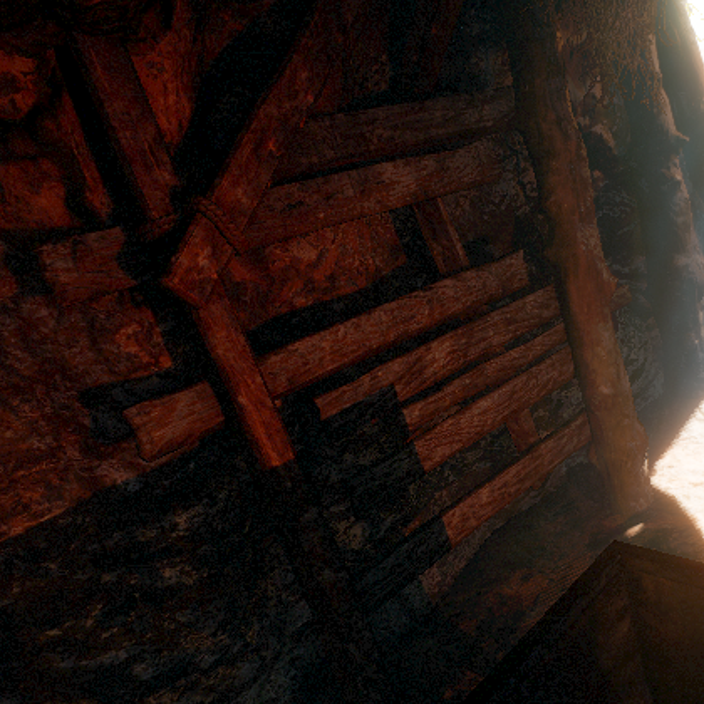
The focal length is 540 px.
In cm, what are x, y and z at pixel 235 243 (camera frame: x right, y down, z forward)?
(-45, -41, 222)

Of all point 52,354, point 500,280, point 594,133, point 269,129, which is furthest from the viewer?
point 594,133

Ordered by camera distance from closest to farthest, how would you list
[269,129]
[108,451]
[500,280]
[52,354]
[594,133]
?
[269,129] < [52,354] < [108,451] < [500,280] < [594,133]

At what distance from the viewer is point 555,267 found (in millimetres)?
3747

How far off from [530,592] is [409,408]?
1804 millimetres

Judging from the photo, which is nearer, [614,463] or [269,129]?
[269,129]

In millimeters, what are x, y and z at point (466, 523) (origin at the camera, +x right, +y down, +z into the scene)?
(739, 1108, 3281)

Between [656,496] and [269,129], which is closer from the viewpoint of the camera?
[269,129]

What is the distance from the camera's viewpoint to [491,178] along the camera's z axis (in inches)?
138

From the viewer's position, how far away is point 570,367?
3.90m

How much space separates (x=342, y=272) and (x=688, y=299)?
368 centimetres

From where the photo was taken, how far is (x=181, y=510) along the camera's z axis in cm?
288

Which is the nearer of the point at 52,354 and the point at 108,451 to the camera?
the point at 52,354

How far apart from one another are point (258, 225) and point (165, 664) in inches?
96.5

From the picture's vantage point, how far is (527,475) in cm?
359

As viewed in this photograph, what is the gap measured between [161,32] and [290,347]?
52.4 inches

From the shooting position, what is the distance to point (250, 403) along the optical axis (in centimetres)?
241

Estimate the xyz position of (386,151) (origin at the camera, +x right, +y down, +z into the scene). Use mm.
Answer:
(203, -1079, 3103)

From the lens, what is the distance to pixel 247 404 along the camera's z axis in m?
2.40

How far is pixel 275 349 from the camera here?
2.68m

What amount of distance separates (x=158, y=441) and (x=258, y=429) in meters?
0.42

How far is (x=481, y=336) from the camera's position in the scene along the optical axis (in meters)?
3.43

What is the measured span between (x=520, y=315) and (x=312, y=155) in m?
1.72
